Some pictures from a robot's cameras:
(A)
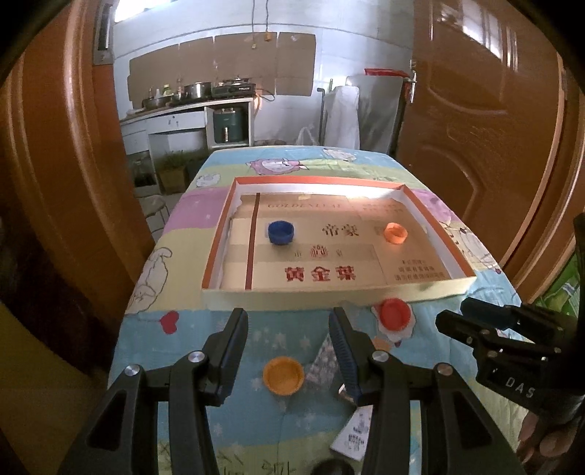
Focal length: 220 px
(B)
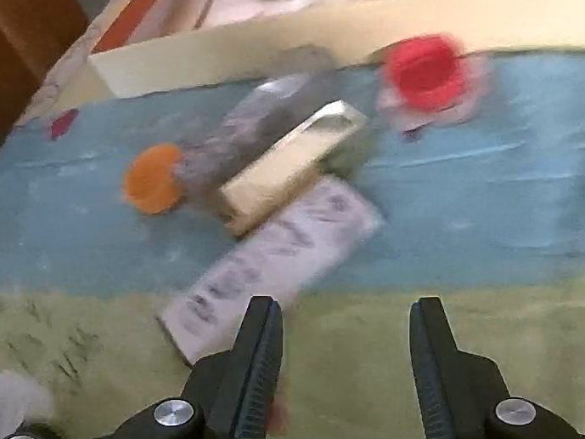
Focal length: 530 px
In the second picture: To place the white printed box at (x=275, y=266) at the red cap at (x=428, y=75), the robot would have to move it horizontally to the right in the image.
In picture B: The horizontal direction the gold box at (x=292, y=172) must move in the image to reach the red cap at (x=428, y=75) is right.
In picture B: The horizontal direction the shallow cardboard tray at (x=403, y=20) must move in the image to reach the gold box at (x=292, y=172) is left.
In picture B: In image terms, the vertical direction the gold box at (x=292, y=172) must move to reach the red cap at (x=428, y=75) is up.
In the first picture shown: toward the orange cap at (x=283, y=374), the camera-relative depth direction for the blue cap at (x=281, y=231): closer
